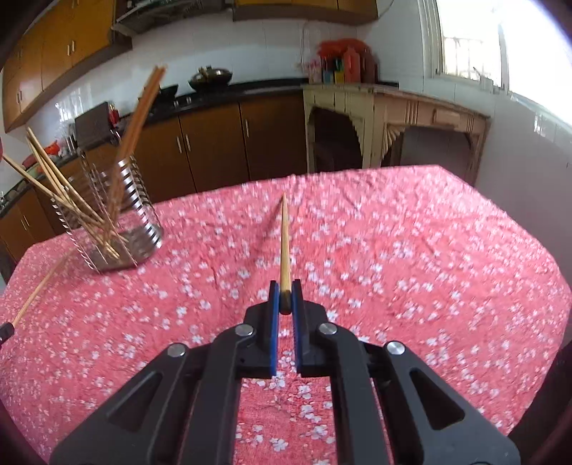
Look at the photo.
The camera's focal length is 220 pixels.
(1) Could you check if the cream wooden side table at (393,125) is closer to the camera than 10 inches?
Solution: No
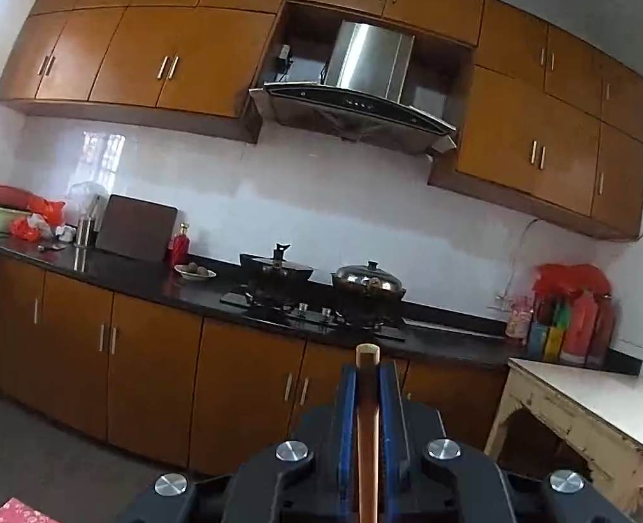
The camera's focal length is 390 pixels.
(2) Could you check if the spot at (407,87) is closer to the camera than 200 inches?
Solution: Yes
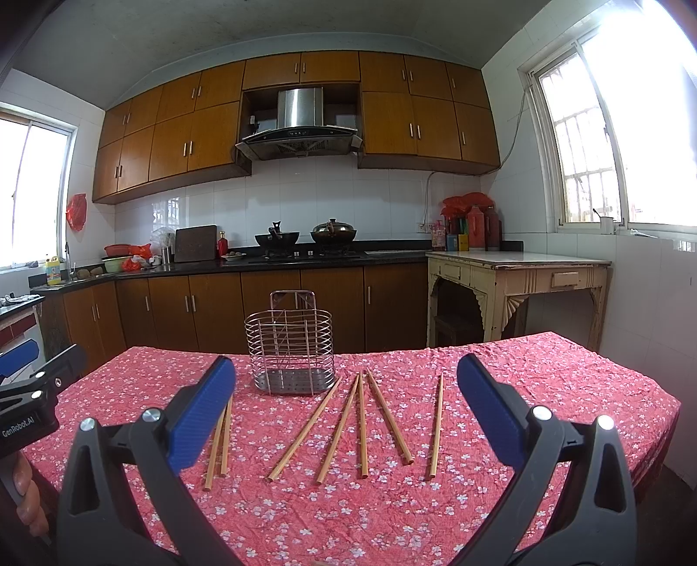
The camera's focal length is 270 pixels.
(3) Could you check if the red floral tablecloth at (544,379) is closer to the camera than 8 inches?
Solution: No
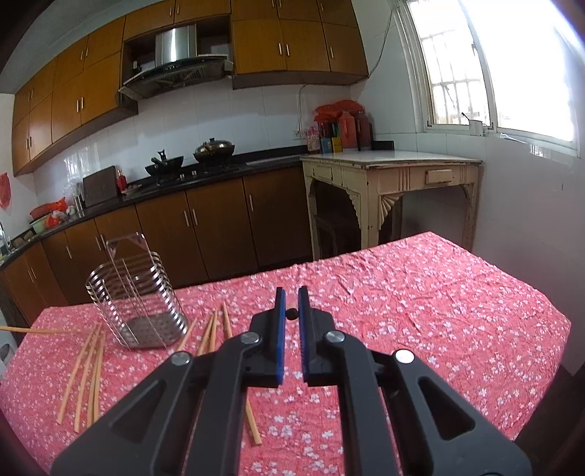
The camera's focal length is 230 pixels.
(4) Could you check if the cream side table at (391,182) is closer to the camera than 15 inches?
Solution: No
